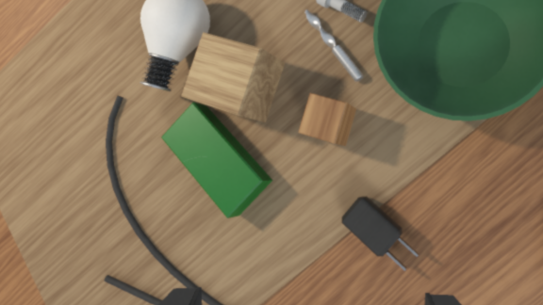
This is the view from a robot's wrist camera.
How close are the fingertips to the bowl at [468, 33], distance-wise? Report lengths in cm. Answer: 25.5
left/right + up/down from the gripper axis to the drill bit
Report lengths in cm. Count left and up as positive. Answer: (-1.5, 5.2)
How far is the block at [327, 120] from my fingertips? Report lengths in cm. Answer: 19.7
